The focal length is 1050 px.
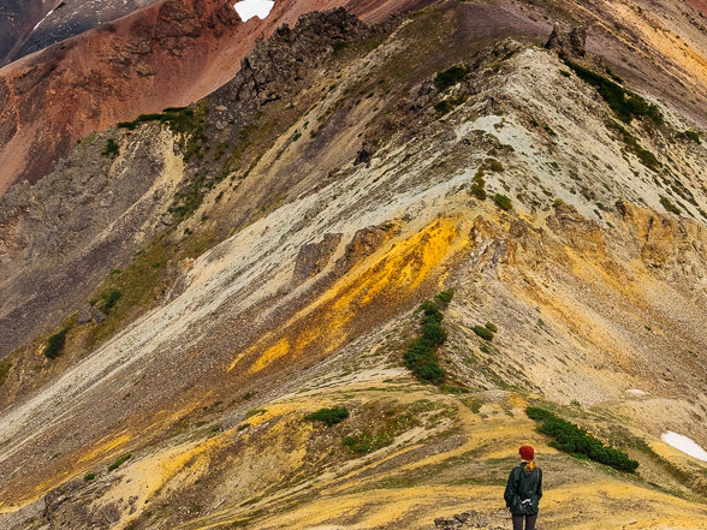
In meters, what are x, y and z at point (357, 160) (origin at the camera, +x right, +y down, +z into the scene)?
(0.20, -5.20, 51.81)

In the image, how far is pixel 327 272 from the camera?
128 ft

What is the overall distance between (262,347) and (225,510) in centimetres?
1218

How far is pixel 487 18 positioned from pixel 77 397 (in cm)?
3281

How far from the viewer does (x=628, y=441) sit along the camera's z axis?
25991 millimetres

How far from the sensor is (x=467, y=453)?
2289 cm

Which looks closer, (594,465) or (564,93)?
(594,465)

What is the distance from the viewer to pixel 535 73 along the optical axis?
4996 centimetres

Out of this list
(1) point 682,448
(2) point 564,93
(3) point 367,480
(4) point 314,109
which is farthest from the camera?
(4) point 314,109

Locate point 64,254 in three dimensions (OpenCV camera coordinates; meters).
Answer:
(-19.52, -0.75, 70.50)

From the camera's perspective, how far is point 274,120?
70.3 meters

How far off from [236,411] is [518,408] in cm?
910

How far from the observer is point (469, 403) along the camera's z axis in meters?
25.7

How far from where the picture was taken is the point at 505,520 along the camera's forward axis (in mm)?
17802

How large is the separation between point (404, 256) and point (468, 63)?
21407 mm

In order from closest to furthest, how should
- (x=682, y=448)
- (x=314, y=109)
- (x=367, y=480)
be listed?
(x=367, y=480)
(x=682, y=448)
(x=314, y=109)

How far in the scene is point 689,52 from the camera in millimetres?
73972

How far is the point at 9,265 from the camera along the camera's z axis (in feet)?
233

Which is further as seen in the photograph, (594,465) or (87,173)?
(87,173)

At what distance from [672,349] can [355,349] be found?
39.5 ft

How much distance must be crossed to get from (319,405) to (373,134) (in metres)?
29.4

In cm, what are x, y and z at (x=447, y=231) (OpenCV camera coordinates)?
(322, -116, 3584)

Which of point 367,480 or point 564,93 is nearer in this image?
point 367,480
